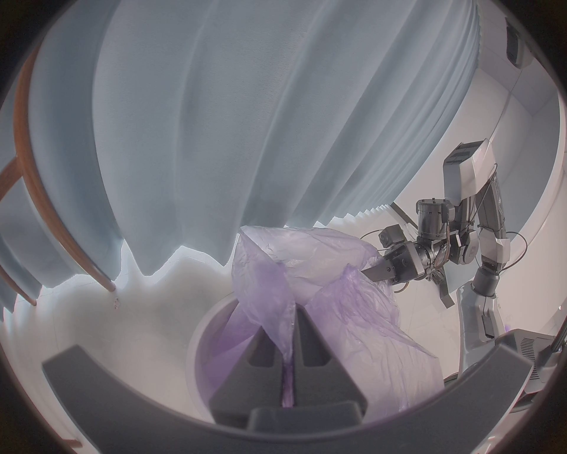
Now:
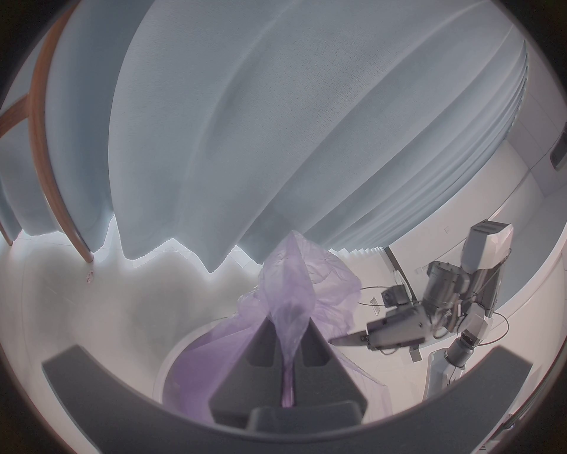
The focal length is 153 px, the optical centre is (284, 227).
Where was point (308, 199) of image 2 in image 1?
[290, 170]
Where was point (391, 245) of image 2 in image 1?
[396, 199]
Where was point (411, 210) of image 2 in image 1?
[402, 158]
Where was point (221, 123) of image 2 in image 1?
[189, 127]
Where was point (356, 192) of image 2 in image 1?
[337, 153]
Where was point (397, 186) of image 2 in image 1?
[375, 134]
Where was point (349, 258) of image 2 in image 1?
[356, 222]
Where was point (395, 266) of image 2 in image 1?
[406, 219]
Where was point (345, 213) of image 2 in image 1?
[334, 175]
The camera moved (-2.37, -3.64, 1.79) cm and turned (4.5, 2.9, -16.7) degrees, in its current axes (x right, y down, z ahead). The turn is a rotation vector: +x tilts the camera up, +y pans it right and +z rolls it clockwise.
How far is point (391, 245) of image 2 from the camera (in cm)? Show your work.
In image 1: (396, 199)
Lens distortion: too large to triangulate
Depth: about 180.0 cm
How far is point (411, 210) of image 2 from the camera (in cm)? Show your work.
In image 1: (402, 158)
Lens distortion: too large to triangulate
Depth: about 83.1 cm
